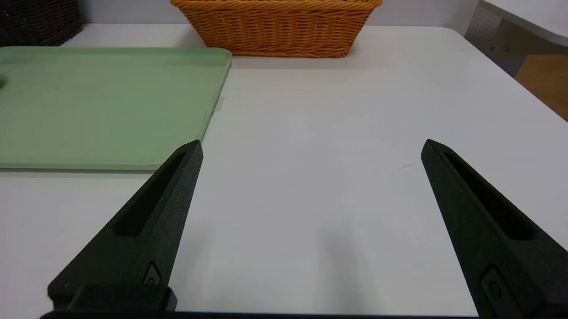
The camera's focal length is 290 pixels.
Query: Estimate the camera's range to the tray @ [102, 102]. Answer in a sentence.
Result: The tray @ [102, 102] sits about 13.7 inches away.
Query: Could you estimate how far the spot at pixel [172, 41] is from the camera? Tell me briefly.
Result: Roughly 20.0 inches.
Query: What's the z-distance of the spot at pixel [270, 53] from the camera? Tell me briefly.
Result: 17.9 inches or so.
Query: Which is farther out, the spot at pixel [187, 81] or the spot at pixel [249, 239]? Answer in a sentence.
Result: The spot at pixel [187, 81] lies farther out.
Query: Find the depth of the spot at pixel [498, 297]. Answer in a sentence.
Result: It's about 2.8 inches away.
